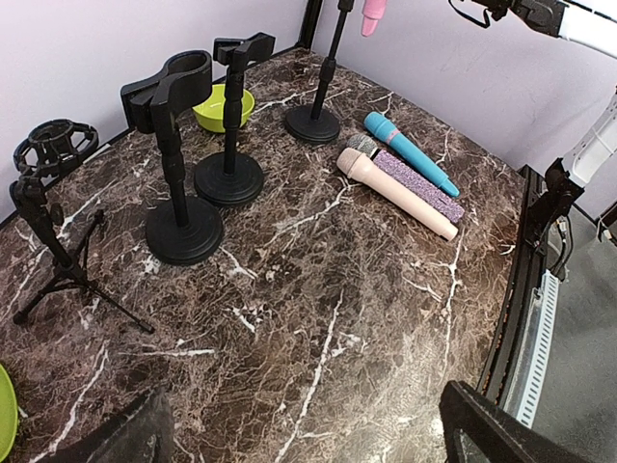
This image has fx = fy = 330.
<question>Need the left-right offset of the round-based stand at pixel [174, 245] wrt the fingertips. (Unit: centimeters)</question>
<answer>16.7 to the left</answer>
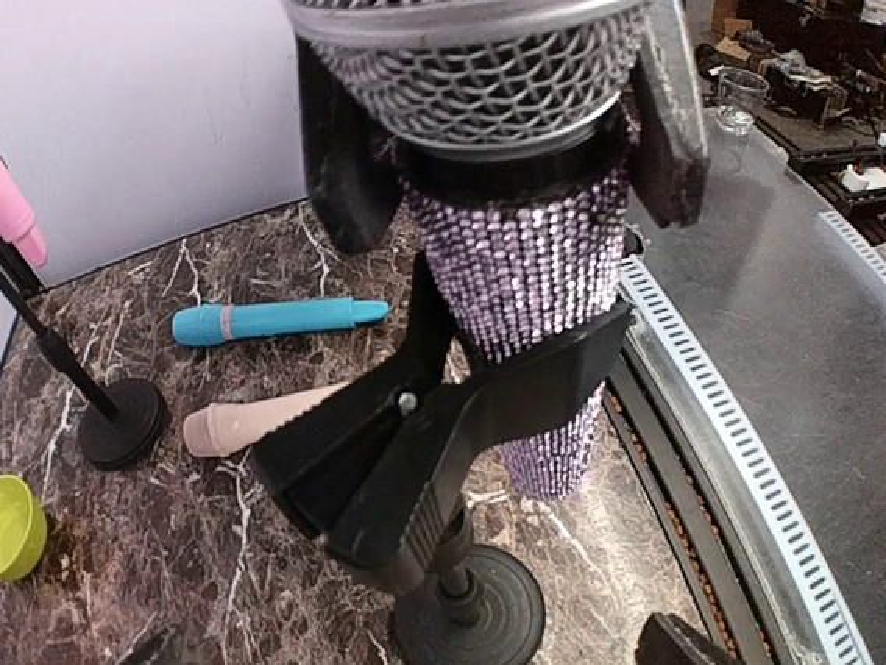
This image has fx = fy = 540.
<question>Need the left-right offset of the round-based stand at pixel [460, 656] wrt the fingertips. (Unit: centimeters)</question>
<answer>3.1 to the right</answer>
